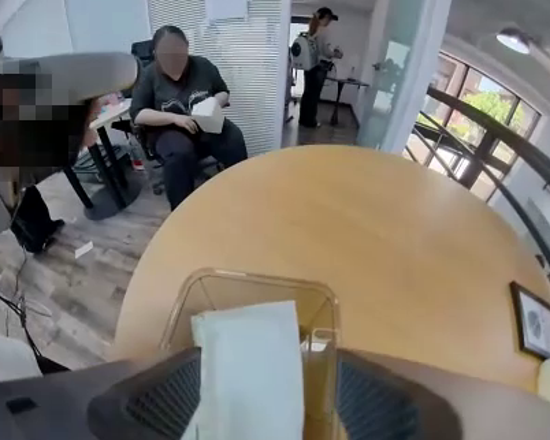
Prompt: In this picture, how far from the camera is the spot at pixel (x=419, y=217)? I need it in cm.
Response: 36.9

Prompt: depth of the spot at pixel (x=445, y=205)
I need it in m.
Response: 0.413

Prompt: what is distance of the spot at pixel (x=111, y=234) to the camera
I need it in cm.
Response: 114.2

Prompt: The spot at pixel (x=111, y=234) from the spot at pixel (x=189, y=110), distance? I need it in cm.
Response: 92.6

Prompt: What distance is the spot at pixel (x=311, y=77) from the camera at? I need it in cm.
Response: 212.2

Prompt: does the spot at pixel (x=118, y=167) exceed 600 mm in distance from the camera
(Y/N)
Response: Y

